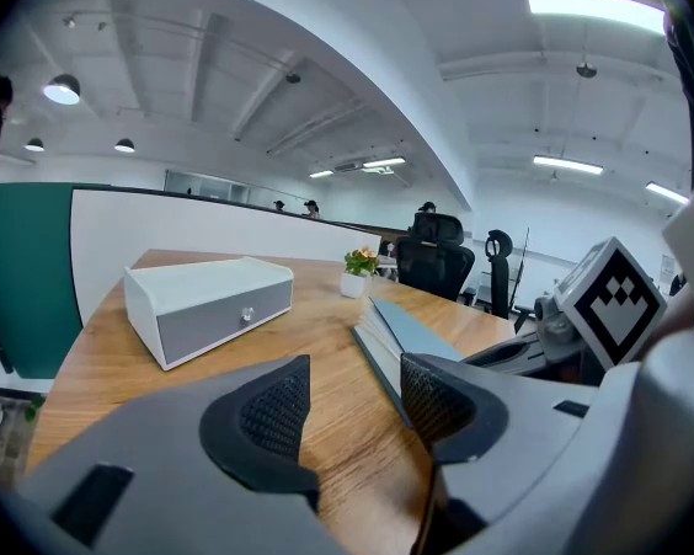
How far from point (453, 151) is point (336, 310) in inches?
126.12

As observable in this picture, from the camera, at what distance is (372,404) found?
0.186m

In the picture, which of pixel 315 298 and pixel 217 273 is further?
pixel 315 298

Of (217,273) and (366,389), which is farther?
(217,273)

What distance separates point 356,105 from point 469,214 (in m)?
3.439

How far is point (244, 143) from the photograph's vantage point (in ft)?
13.792

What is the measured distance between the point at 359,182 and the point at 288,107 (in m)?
3.101

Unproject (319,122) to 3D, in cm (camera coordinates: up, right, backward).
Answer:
(349.3, -65.5, -341.3)

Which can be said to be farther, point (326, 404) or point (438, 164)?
point (438, 164)

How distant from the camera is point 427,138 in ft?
5.605

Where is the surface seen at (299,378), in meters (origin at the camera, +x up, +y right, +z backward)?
(-0.048, -0.023, -0.083)

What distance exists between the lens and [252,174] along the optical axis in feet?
15.414

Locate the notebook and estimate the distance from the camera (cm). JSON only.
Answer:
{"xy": [405, 330], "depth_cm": 35.5}

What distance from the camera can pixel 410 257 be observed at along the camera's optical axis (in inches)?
46.92

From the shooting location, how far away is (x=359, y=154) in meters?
4.466

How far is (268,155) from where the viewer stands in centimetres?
480.2

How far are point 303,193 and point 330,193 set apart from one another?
2.936 feet

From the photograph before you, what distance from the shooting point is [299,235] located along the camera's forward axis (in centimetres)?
99.9
